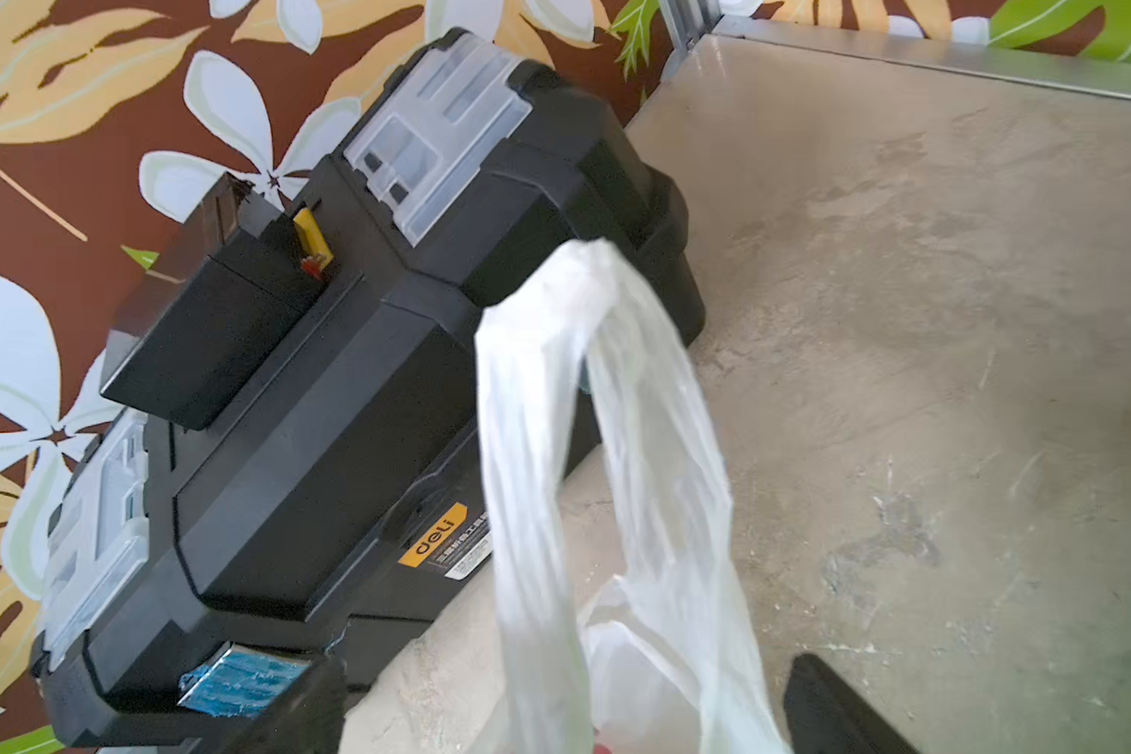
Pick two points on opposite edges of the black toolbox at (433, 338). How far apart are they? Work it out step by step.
Actual size ≈ 37.2 cm
Endpoints: (99, 745), (615, 118)
Size in the image = √((615 − 99)² + (745 − 118)²) = 812 px
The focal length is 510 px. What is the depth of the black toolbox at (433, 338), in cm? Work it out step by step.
Depth = focal length × actual size ÷ size in the image = 510 × 37.2 ÷ 812 = 23.4 cm
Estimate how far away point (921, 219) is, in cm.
30.4
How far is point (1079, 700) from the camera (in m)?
0.20
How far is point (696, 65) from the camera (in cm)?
45.6
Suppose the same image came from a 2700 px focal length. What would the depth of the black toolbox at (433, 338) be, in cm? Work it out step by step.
Depth = focal length × actual size ÷ size in the image = 2700 × 37.2 ÷ 812 = 123.7 cm
